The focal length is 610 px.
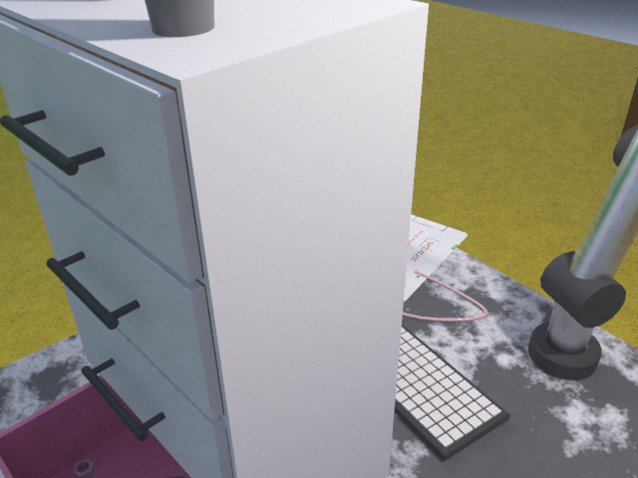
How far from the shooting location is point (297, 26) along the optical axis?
1.478ft

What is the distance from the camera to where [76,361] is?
39.95 inches

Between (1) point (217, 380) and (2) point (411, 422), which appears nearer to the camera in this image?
(1) point (217, 380)

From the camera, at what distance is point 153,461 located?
2.763ft

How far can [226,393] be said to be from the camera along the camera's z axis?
510 mm

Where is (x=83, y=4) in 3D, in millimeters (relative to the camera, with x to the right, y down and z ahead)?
(-208, -207, 529)

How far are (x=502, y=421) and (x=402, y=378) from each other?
0.16 m

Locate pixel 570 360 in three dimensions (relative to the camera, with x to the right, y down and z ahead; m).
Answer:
(0.389, 0.189, 0.964)

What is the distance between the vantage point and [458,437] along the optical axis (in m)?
0.87

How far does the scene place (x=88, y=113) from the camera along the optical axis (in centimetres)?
45.1

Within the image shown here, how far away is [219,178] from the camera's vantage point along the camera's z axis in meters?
0.41

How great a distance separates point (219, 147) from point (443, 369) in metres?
0.69

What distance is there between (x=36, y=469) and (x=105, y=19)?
2.020 feet

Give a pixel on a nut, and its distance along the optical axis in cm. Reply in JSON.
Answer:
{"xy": [82, 466], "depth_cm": 82.8}

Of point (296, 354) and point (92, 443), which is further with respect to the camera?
point (92, 443)

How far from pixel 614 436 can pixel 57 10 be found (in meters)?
0.89

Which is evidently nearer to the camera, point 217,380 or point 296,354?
point 217,380

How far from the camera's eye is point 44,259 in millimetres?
2651
